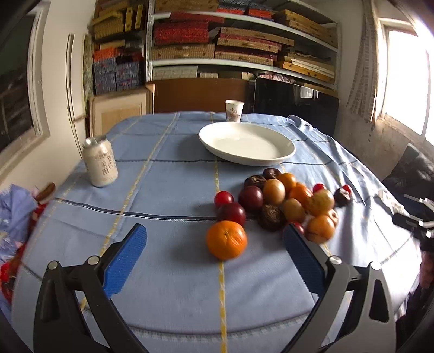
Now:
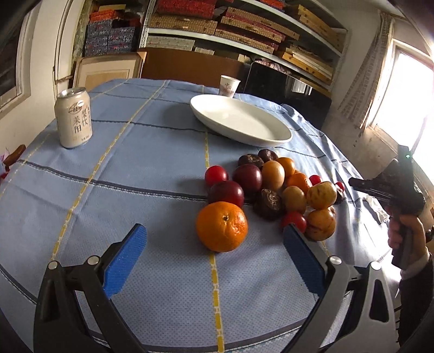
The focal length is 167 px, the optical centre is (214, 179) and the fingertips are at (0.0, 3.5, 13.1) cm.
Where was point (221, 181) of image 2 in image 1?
[227, 203]
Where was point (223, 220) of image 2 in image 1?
[224, 235]
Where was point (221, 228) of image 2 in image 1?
[223, 241]
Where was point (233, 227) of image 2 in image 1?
[232, 240]
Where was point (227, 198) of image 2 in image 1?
[230, 217]
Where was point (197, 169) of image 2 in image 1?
[209, 195]
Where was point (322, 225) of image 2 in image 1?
[318, 231]
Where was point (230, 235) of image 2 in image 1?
[231, 246]
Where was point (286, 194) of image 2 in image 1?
[285, 207]
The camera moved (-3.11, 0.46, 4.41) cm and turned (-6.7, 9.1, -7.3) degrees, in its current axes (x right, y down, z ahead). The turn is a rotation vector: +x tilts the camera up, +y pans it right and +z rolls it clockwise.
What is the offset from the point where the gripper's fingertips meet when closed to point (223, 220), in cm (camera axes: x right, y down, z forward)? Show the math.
Match in image 1: (224, 235)
Lens distortion: small
Without the rotation = (224, 235) rotated by (6.7, -9.1, 7.3) degrees = (192, 213)
Parallax in x = 192 - 223 = -31 px
Pixels from centre = 192 - 214 = -22 px
Depth = (focal length × move right - pixels from centre × move ahead) / parallax = (167 × (-3.11) - (-22) × 4.41) / (-31) = (-519.37 - (-97.02)) / (-31) = -422.35 / (-31) = 13.6 cm
Right of the camera = (x - centre x) × depth / focal length = (223 - 214) × 13.6 / 167 = 0.7 cm
Down from the camera = (y - centre y) × depth / focal length = (220 - 179) × 13.6 / 167 = 3.3 cm
From the fingertips = (right, down, depth) - fingertips = (0.7, 3.3, 13.6) - (0.0, 3.5, 13.1) = (0.7, -0.2, 0.5) cm
Would the fingertips close on that exact spot? maybe
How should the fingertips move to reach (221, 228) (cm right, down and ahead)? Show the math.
Match in image 1: (223, 241)
Lens distortion: small
Without the rotation = (223, 241) rotated by (6.7, -9.1, 7.3) degrees = (190, 219)
Parallax in x = 190 - 221 = -31 px
Pixels from centre = 190 - 214 = -24 px
Depth = (focal length × move right - pixels from centre × move ahead) / parallax = (167 × (-3.11) - (-24) × 4.41) / (-31) = (-519.37 - (-105.84)) / (-31) = -413.53 / (-31) = 13.3 cm
Right of the camera = (x - centre x) × depth / focal length = (221 - 214) × 13.3 / 167 = 0.6 cm
Down from the camera = (y - centre y) × depth / focal length = (228 - 179) × 13.3 / 167 = 3.9 cm
From the fingertips = (right, down, depth) - fingertips = (0.6, 3.9, 13.3) - (0.0, 3.5, 13.1) = (0.6, 0.4, 0.2) cm
Would the fingertips close on that exact spot? yes
